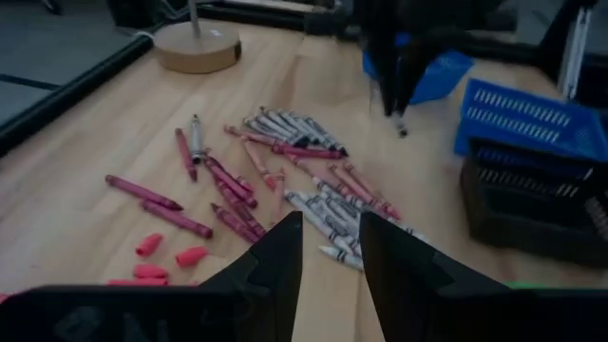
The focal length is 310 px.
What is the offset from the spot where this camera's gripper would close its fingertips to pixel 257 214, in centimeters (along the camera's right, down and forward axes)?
(-5.7, 2.0, 19.1)

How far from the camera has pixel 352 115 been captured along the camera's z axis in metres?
0.436

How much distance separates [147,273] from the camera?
239mm

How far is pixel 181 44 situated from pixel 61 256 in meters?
0.360

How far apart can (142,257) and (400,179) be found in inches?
10.67

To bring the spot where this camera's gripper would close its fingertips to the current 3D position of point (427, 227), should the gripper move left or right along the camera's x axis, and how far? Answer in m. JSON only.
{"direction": "right", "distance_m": 0.111}

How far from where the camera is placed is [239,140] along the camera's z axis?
1.242 feet

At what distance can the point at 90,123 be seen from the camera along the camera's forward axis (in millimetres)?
379

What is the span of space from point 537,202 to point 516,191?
1.05 inches

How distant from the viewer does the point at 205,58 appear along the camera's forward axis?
47.4 centimetres

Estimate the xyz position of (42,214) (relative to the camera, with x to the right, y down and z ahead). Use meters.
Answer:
(-0.242, 0.037, 0.279)

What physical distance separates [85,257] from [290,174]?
0.659 feet

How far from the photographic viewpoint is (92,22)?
2497mm

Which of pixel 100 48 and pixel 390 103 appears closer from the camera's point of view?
pixel 390 103

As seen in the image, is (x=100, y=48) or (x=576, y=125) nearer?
(x=576, y=125)

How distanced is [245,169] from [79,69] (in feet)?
7.333

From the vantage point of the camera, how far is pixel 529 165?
319 millimetres

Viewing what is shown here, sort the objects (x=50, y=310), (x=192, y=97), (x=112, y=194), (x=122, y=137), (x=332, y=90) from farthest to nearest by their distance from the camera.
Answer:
1. (x=332, y=90)
2. (x=192, y=97)
3. (x=122, y=137)
4. (x=112, y=194)
5. (x=50, y=310)

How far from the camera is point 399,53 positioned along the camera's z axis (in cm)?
29.0

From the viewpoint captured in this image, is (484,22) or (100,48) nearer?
(484,22)

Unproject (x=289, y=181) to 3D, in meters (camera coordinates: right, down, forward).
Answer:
(-0.018, 0.009, 0.334)

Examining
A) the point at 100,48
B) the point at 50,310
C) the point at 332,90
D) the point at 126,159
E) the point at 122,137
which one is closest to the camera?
the point at 50,310

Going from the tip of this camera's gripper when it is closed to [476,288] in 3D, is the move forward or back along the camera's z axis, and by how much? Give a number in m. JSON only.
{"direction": "back", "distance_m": 0.052}

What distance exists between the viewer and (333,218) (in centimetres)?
29.6

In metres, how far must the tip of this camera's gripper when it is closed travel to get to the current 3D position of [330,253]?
0.170

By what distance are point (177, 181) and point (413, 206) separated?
0.249 m

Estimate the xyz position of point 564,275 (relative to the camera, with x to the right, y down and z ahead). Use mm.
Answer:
(235, 93, 277)
